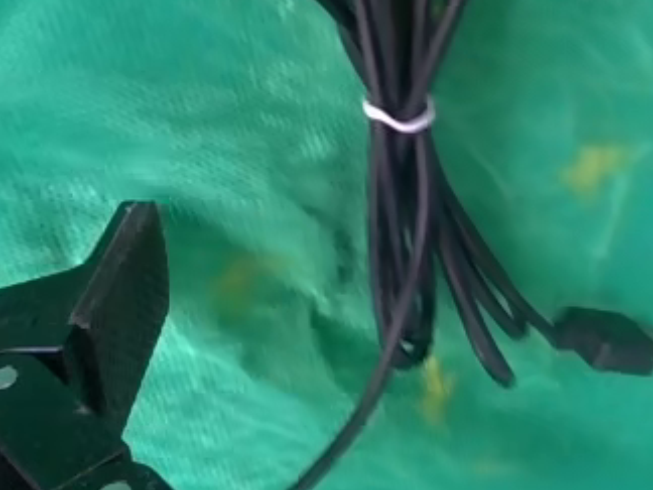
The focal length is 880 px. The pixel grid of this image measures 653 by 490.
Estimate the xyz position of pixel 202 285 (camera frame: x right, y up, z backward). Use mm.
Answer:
(-22, -7, -162)

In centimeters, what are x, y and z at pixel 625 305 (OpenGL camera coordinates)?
(6.9, -1.4, -19.9)

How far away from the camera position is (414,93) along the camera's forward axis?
0.137 m

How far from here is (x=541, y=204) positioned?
177 mm

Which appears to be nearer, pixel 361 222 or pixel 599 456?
pixel 361 222

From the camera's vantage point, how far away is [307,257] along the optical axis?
6.53 inches

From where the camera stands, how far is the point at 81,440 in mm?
92

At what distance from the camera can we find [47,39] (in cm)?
13.2

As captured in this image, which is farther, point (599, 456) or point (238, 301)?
point (599, 456)

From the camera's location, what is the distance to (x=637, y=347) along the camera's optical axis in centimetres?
19.0

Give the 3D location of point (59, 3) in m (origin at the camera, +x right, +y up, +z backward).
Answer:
(-0.039, 0.036, -0.130)

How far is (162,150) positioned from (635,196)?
0.101m

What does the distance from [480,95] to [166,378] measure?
79mm

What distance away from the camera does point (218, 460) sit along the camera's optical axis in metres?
0.185

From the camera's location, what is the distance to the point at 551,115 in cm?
16.7

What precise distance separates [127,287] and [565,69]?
9.0cm

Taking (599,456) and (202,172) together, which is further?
(599,456)

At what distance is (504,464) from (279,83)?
115 mm

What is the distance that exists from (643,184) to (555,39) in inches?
1.69

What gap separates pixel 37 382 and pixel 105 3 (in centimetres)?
6.0

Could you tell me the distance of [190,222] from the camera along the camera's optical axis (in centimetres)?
15.5
